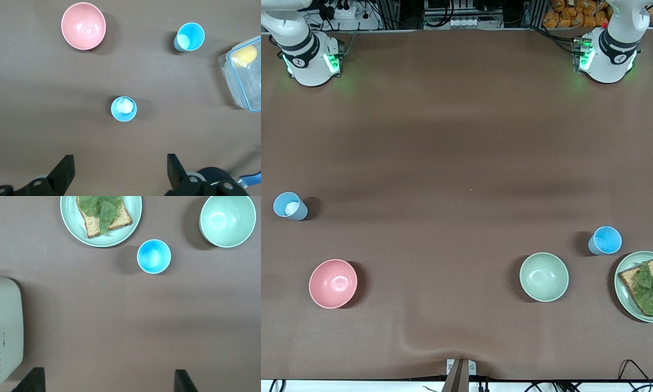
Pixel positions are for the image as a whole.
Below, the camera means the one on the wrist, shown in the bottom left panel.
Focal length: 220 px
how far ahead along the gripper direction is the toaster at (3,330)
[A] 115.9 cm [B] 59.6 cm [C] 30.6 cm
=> C
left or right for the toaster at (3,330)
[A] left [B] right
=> A
